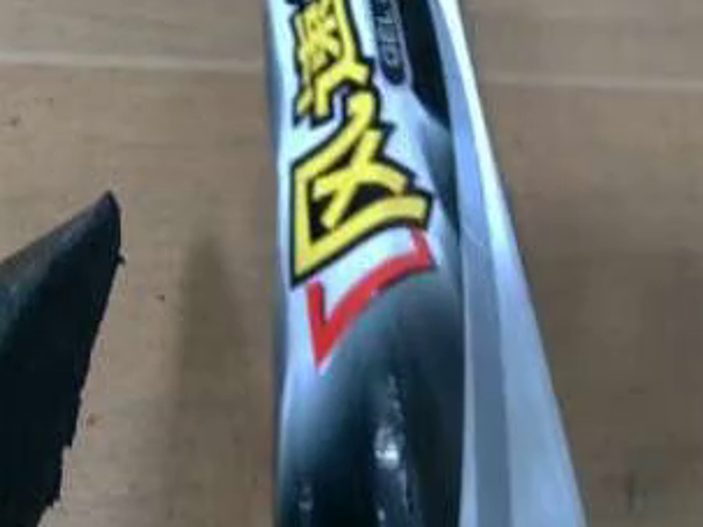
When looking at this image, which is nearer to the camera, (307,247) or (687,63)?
(307,247)

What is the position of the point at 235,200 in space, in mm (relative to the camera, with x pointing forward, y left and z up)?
(163, 25, 10)

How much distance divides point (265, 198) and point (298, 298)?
0.133 feet

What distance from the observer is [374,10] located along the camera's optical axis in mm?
139

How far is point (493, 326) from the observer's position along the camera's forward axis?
0.124 metres

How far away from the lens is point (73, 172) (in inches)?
6.60

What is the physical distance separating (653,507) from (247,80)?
109mm

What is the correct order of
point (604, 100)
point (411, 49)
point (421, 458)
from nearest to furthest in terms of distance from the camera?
point (421, 458) < point (411, 49) < point (604, 100)

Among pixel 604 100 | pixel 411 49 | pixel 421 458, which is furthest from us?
pixel 604 100

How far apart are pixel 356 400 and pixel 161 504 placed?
0.049 meters

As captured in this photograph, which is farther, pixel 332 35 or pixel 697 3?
pixel 697 3

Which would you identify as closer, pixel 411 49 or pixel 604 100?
pixel 411 49

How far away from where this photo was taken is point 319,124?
0.439 feet

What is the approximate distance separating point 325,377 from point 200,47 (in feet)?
0.274

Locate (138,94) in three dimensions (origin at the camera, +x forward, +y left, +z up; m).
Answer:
(0.174, 0.049, 0.030)

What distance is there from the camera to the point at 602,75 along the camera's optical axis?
170mm

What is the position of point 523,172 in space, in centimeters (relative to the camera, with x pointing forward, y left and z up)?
(16.3, -3.8, 1.5)

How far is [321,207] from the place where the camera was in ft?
0.422

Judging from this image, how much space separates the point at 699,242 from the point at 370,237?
0.076m

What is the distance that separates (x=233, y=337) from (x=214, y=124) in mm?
39

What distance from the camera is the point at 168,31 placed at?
0.179m

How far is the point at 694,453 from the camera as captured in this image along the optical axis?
142 millimetres

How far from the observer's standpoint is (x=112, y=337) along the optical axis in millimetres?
155
